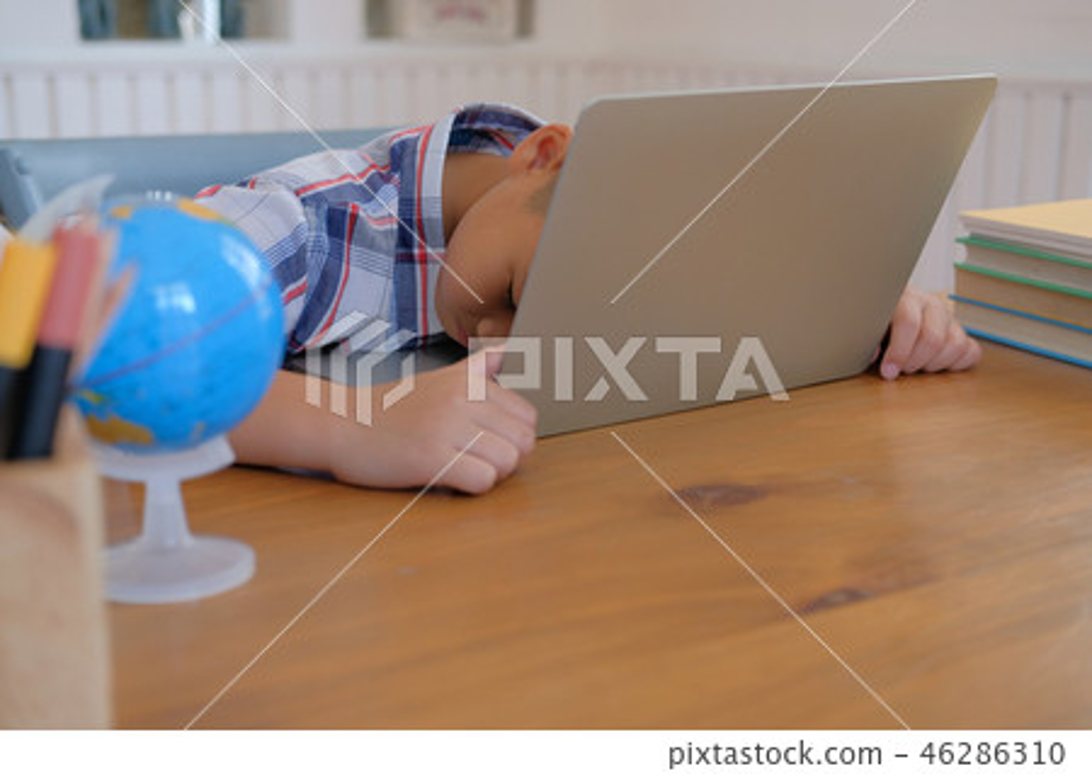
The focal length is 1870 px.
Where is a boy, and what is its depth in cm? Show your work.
Pixel: (425, 287)
Opposite edges: (280, 280), (957, 323)
Apparent span = √((957 − 280)² + (323 − 280)²) = 678 px
Real span ≈ 51.1 cm
Distance = focal length × real span / apparent span = 1870 × 51.1 / 678 = 140.9 cm
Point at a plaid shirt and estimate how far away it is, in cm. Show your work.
Pixel: (365, 229)
Opposite edges: (282, 297), (513, 107)
Apparent span = √((513 − 282)² + (297 − 107)²) = 299 px
Real span ≈ 23.1 cm
Distance = focal length × real span / apparent span = 1870 × 23.1 / 299 = 144.5 cm
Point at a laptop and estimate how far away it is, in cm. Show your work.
Pixel: (734, 241)
Opposite edges: (501, 372), (996, 81)
Apparent span = √((996 − 501)² + (372 − 81)²) = 574 px
Real span ≈ 33.9 cm
Distance = focal length × real span / apparent span = 1870 × 33.9 / 574 = 110.4 cm
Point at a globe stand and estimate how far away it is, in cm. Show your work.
Pixel: (171, 532)
Opposite edges: (158, 454), (183, 600)
Apparent span = √((183 − 158)² + (600 − 454)²) = 148 px
Real span ≈ 7.1 cm
Distance = focal length × real span / apparent span = 1870 × 7.1 / 148 = 89.7 cm
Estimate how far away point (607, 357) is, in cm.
109.5
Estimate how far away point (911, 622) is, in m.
0.871
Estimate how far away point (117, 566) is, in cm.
89.5
